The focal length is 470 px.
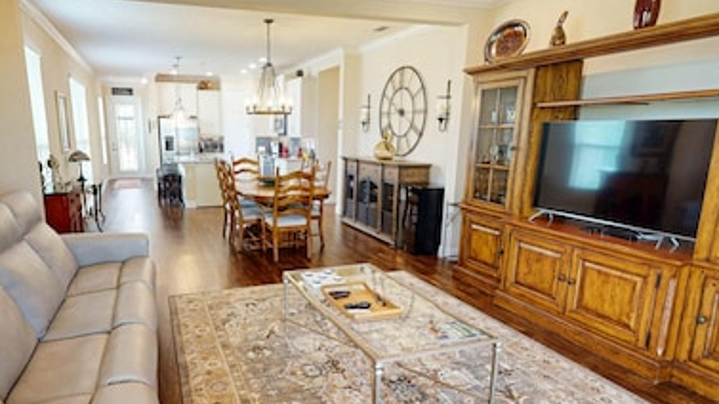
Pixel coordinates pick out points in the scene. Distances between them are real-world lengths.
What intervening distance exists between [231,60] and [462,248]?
19.6ft

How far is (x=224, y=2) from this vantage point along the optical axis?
3691mm

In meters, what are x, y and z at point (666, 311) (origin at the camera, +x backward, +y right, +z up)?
(-2.81, 1.64, -0.61)

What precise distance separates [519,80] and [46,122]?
16.4 feet

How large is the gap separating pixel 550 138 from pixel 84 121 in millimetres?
7745

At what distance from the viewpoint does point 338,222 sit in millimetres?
6937

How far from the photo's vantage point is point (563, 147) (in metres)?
3.56

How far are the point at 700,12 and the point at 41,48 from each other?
576 cm

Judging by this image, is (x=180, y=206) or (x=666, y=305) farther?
(x=180, y=206)

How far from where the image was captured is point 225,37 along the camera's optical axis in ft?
20.8

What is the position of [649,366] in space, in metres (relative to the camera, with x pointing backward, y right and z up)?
(-2.84, 1.58, -0.93)

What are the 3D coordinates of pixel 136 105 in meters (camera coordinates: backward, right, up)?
(-11.04, -5.55, 2.37)

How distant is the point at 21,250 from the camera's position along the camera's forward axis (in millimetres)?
2232

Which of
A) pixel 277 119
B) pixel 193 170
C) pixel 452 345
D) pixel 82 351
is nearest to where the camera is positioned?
pixel 82 351

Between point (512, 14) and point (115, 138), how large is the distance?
9.73 m

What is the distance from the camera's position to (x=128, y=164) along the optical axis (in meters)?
11.3

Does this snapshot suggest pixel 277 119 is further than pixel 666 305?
Yes

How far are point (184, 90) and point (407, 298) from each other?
31.7 ft

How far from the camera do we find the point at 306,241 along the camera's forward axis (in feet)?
17.2

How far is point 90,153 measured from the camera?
315 inches

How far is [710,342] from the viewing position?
269cm

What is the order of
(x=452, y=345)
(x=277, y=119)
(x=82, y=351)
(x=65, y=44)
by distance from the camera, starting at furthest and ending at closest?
(x=277, y=119), (x=65, y=44), (x=452, y=345), (x=82, y=351)

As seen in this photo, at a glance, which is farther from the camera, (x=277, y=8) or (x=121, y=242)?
(x=277, y=8)
